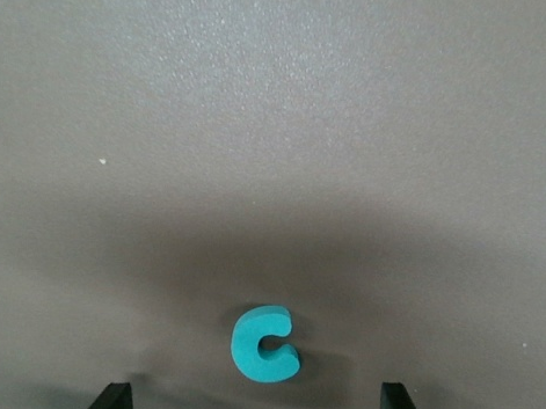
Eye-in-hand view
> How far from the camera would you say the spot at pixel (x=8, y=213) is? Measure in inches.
The spot at pixel (x=8, y=213) sits about 5.8in away.
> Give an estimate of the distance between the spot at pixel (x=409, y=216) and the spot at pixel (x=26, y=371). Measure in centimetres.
I'd say 14.3cm.
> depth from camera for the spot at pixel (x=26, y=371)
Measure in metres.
Approximately 0.155m.
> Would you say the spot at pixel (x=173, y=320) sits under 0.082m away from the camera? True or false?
false
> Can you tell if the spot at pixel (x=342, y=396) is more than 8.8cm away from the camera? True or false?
true
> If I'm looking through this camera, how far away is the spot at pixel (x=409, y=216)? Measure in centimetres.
That's 14.8cm.
